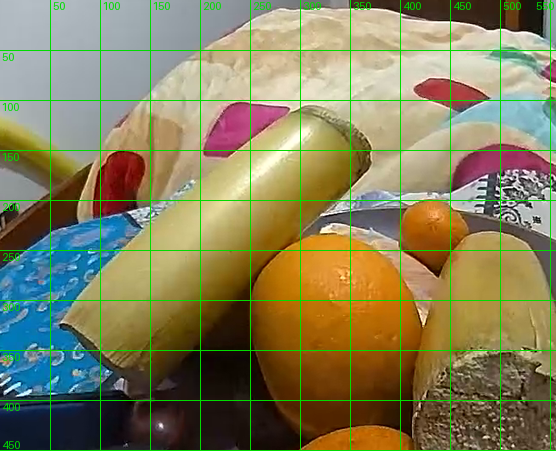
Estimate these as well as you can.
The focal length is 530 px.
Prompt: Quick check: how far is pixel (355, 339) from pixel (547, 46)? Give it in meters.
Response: 0.905

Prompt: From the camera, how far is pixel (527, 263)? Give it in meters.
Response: 0.142

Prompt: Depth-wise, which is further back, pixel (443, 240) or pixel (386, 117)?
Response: pixel (386, 117)

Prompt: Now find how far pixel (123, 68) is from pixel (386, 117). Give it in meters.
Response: 1.269

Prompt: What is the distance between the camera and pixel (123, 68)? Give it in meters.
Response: 1.568

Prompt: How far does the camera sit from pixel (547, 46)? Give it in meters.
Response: 0.825

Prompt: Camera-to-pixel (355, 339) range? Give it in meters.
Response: 0.128

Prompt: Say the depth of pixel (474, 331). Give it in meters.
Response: 0.097

